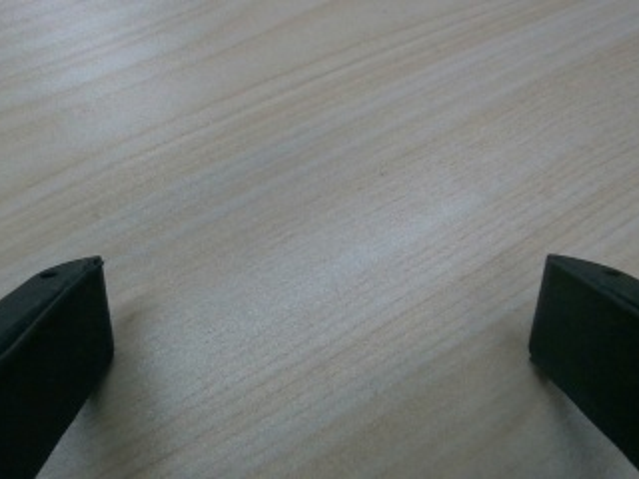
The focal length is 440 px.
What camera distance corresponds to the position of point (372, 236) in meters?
0.122

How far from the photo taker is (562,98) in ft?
0.500

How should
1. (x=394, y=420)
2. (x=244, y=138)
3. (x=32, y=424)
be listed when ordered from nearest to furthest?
1. (x=32, y=424)
2. (x=394, y=420)
3. (x=244, y=138)

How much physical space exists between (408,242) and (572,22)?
4.80 inches

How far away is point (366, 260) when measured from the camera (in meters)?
0.118

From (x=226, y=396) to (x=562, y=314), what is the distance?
2.83 inches

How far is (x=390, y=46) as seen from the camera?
15.9 centimetres

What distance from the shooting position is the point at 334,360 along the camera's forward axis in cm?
10.6

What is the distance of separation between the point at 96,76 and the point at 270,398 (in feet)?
0.389

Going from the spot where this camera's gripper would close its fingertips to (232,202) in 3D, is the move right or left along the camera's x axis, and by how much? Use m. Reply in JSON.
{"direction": "left", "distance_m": 0.025}

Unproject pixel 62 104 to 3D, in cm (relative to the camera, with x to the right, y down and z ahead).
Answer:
(-8.3, -4.3, 13.3)

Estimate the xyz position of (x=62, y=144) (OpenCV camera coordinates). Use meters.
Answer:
(-0.078, -0.029, 0.126)

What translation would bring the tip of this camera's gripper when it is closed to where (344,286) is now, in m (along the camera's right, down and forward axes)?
(0.006, 0.005, 0.001)

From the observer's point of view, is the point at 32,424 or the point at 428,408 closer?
the point at 32,424

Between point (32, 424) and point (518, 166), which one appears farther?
point (518, 166)

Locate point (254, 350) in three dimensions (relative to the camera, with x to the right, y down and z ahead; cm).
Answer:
(-1.6, 2.7, 10.5)

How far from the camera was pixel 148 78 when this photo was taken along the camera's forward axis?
5.56 inches

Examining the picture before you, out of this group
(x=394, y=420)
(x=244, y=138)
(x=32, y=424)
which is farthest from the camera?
(x=244, y=138)

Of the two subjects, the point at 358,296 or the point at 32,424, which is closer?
the point at 32,424

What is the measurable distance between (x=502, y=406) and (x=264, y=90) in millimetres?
114

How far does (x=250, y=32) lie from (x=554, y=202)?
0.383 ft

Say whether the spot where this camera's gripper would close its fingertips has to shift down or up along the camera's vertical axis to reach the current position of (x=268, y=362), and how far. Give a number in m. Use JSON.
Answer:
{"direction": "down", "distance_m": 0.022}

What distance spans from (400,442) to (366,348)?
0.072 feet

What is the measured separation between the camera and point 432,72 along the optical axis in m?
0.154

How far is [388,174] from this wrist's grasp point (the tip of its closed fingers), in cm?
3.7

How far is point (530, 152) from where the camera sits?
5.52 inches

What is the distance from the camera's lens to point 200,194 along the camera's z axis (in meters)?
0.122
